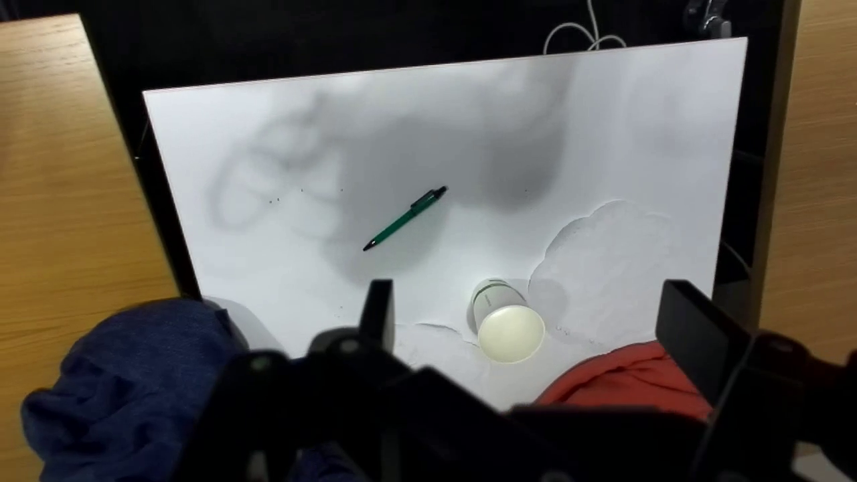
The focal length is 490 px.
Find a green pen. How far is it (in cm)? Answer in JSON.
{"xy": [436, 193], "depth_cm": 66.0}
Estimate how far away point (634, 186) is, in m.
0.704
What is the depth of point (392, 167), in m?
0.641
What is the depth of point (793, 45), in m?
0.661
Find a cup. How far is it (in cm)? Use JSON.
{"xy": [510, 325], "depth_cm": 62.1}
